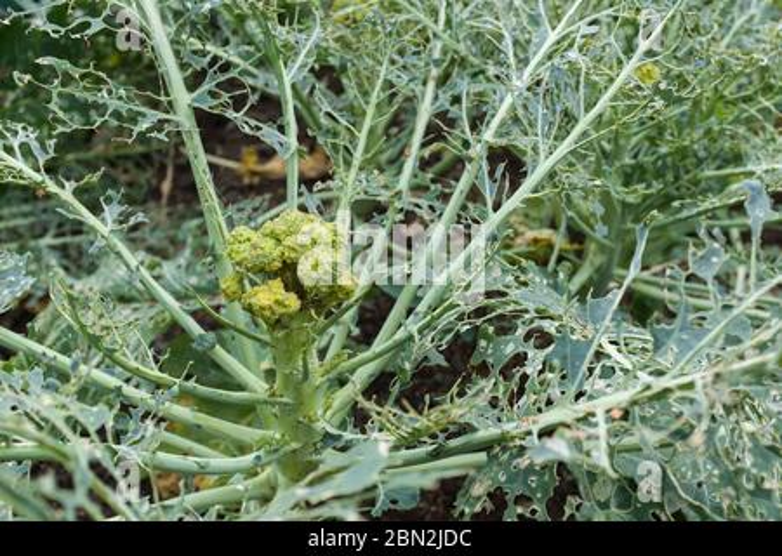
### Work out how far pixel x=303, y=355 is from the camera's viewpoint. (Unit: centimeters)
108.9cm

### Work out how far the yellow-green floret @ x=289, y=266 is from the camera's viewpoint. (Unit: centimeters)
107.2cm

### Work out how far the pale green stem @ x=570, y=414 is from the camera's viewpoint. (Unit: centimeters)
96.5cm

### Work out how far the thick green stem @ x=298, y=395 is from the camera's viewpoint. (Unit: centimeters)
111.4cm

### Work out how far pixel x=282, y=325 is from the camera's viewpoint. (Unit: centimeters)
108.1cm

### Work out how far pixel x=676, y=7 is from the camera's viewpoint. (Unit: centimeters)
118.9cm

